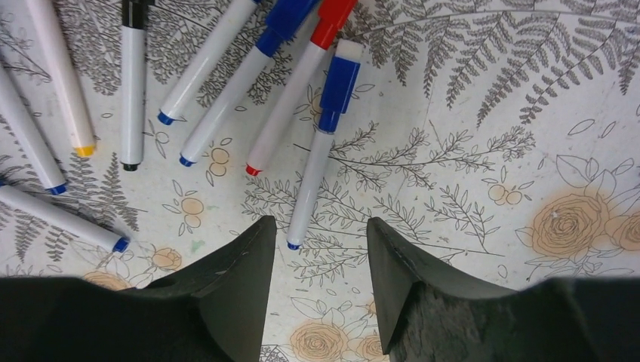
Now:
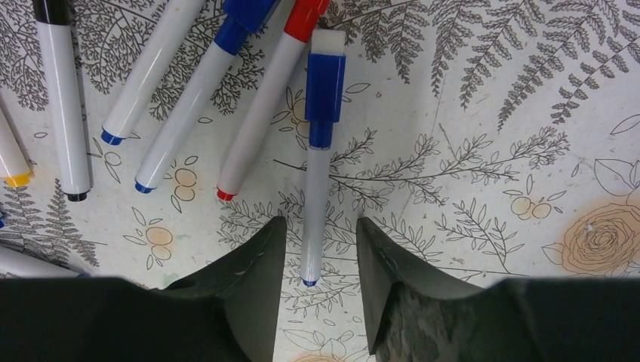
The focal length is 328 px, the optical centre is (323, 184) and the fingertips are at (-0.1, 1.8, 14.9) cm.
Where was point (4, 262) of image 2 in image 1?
[63, 223]
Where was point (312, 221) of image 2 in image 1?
[322, 197]
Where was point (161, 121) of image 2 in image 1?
[205, 108]
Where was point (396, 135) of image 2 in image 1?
[394, 127]
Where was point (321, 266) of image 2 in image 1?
[327, 239]
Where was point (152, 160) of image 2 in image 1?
[194, 139]
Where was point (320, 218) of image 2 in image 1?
[329, 195]
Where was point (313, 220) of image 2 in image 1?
[322, 197]
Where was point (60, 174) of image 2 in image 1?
[119, 147]
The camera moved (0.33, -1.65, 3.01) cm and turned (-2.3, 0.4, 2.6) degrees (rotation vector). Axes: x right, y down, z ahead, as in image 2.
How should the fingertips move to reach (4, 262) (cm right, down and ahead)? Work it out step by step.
Match in image 1: (63, 223)
Lens distortion: small
Without the rotation = (63, 223) rotated by (2.3, -0.4, -2.6) degrees = (62, 222)
Shift in x = 62 - 4 = 58 px
Pixels from centre = 62 - 323 = -261 px
Depth = (focal length × move right - pixels from centre × move ahead) / shift = (328 × 0.33 - (-261) × 3.01) / 58 = (108.24 - (-785.61)) / 58 = 893.85 / 58 = 15.4 cm
Right of the camera ≈ -15.2 cm
Down from the camera ≈ 3.7 cm
From the fingertips = (right, down, depth) - fingertips = (-15.2, 3.7, 15.4) - (-0.1, 1.8, 14.9) = (-15.1, 1.9, 0.5) cm
Between the fingers? no
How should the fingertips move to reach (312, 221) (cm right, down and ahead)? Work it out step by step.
Match in image 1: (322, 197)
Lens distortion: small
Without the rotation = (322, 197) rotated by (2.3, -0.4, -2.6) degrees = (320, 184)
Shift in y = 184 - 221 = -37 px
Pixels from centre = 184 - 184 = 0 px
Depth = (focal length × move down - pixels from centre × move ahead) / shift = (328 × (-1.65) - 0 × 3.01) / (-37) = (-541.2 - 0) / (-37) = -541.2 / (-37) = 14.6 cm
Right of the camera = (x - centre x) × depth / focal length = (312 - 323) × 14.6 / 328 = -0.5 cm
Down from the camera = (y - centre y) × depth / focal length = (221 - 184) × 14.6 / 328 = 1.6 cm
From the fingertips = (right, down, depth) - fingertips = (-0.5, 1.6, 14.6) - (-0.1, 1.8, 14.9) = (-0.4, -0.2, -0.3) cm
Between the fingers? yes
